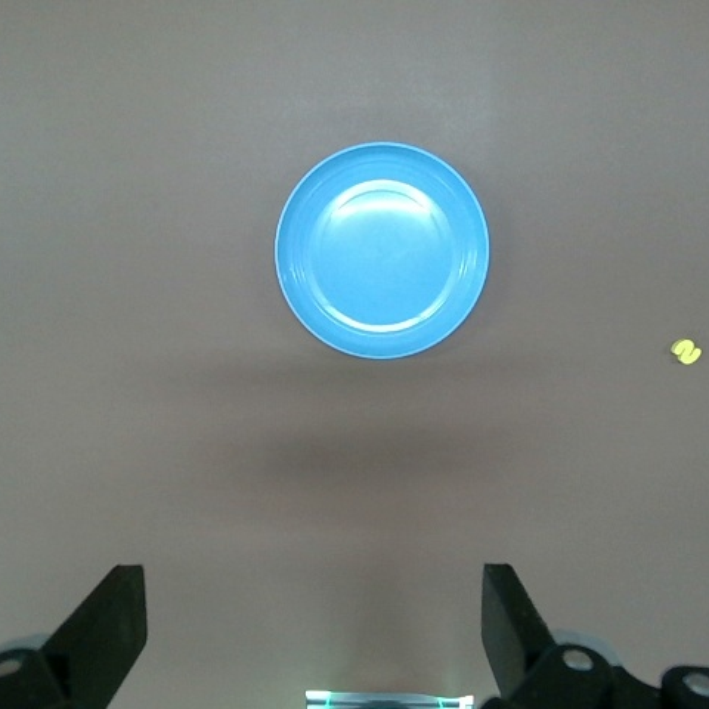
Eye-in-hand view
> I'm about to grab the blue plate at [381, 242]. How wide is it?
195 mm
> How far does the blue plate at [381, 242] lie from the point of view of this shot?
544 mm
